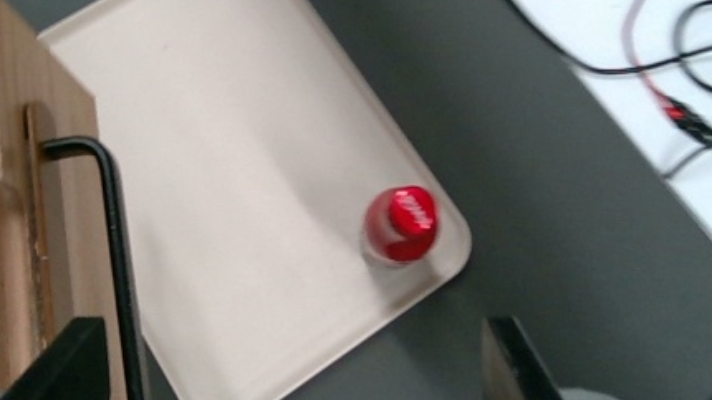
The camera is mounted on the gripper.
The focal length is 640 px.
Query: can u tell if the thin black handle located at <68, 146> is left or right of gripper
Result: Pretty sure it's left.
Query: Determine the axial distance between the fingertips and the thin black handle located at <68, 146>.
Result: Still 0.131m.
